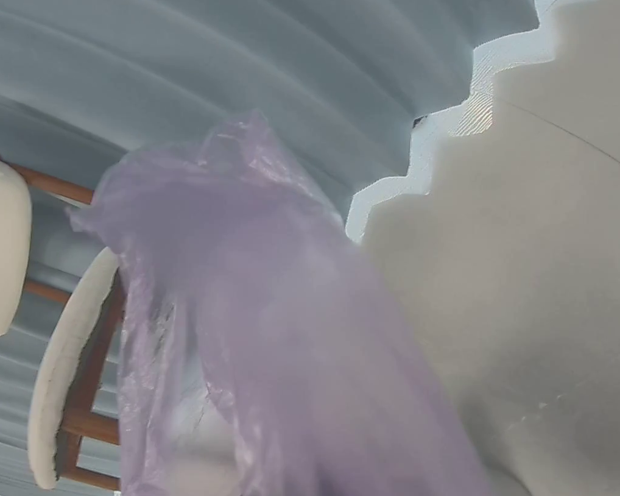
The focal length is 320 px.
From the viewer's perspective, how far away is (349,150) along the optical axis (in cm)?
57.5

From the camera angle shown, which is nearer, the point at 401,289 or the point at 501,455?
the point at 501,455

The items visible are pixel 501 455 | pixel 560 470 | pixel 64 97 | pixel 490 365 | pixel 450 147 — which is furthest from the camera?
pixel 450 147

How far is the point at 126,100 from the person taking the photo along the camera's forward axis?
0.461m

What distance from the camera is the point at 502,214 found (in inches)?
16.57

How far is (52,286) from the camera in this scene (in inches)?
23.92

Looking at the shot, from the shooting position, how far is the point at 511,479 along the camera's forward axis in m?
0.245

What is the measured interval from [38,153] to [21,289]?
312 millimetres

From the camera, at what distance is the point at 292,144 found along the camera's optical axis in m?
0.610

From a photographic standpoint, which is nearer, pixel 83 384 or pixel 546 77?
pixel 83 384

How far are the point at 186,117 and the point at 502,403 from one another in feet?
2.069

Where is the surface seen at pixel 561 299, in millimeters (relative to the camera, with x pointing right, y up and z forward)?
(291, -47, 307)

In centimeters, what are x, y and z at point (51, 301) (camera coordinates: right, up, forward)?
(-66.2, -11.2, 65.4)

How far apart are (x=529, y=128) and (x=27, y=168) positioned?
2.705 feet

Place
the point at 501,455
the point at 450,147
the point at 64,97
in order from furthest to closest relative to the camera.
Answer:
1. the point at 450,147
2. the point at 64,97
3. the point at 501,455

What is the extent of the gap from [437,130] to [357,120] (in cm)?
19.5

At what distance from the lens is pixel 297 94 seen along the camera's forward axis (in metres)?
0.476

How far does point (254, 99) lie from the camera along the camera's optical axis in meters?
0.510

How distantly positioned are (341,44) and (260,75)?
16.5cm

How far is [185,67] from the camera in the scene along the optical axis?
0.467 meters

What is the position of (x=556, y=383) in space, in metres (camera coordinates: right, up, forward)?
(0.269, -0.133, 0.269)

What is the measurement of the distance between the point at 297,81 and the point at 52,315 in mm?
794

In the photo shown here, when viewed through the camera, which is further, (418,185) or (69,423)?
(418,185)
